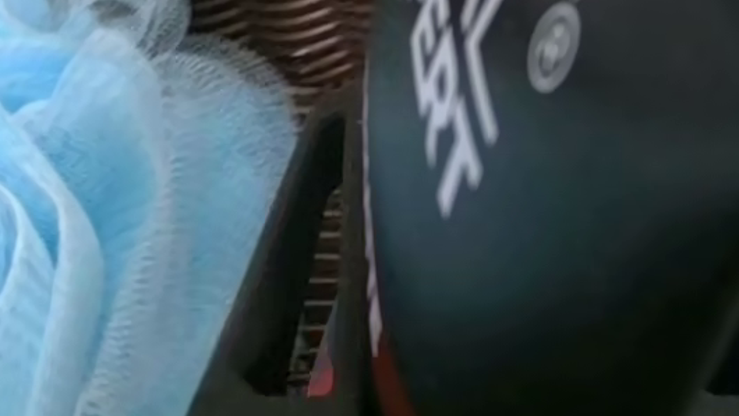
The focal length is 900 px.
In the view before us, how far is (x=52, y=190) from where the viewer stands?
128 mm

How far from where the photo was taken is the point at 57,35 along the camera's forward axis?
14.2 centimetres

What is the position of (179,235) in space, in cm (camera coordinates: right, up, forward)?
(-2.9, -0.4, 14.1)

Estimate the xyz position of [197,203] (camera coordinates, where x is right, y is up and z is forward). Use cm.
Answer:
(-2.8, 0.1, 14.6)

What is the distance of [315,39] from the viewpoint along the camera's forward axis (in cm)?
22.4

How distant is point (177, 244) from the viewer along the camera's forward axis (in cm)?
14.1

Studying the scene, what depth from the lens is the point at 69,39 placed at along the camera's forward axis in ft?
0.467

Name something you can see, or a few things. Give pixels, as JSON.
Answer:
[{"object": "dark tube", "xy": [580, 105]}]

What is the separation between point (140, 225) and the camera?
0.137 m

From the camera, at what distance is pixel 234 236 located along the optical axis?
15.0 cm

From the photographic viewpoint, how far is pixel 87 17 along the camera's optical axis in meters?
0.155
